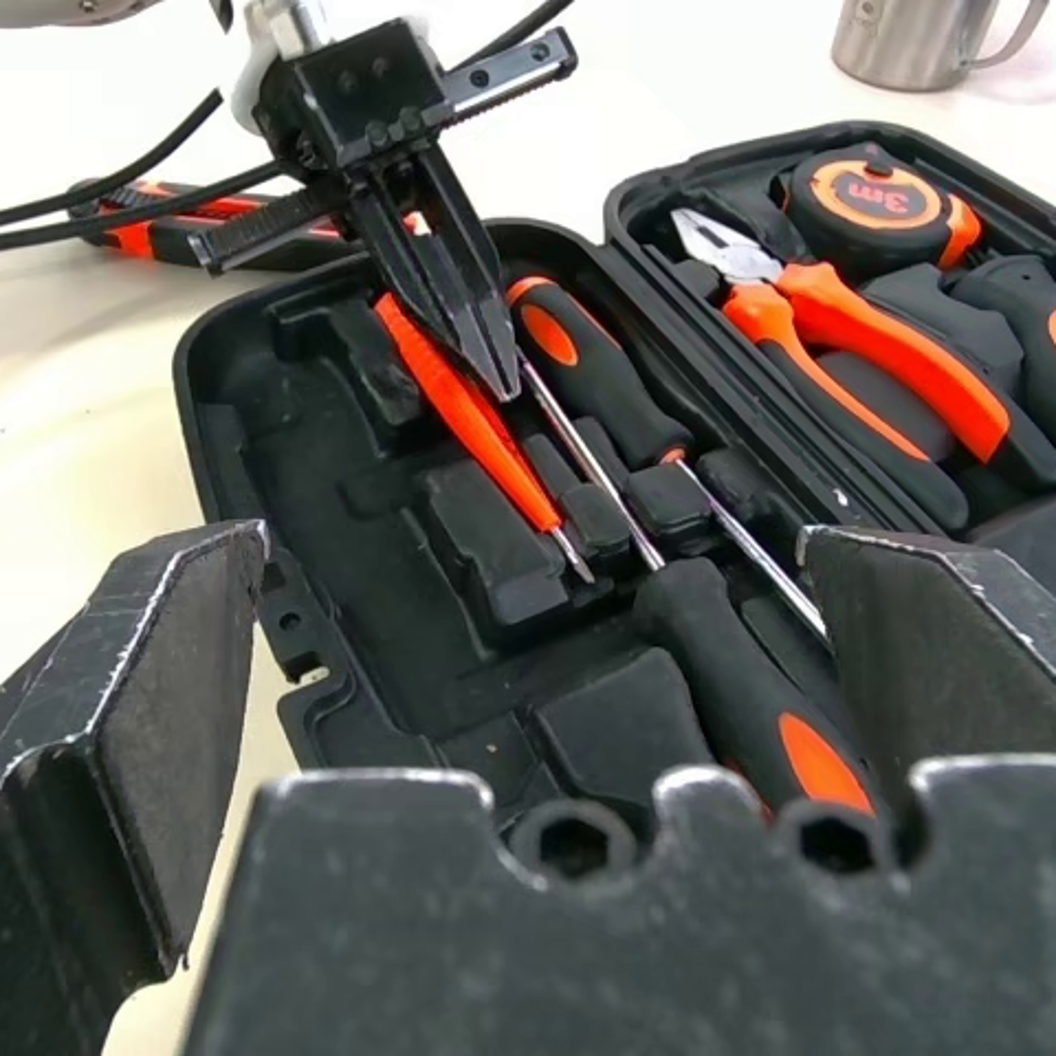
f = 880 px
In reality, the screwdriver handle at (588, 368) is 0.02 m wide.
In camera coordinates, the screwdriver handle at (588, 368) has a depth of 0.26 m.
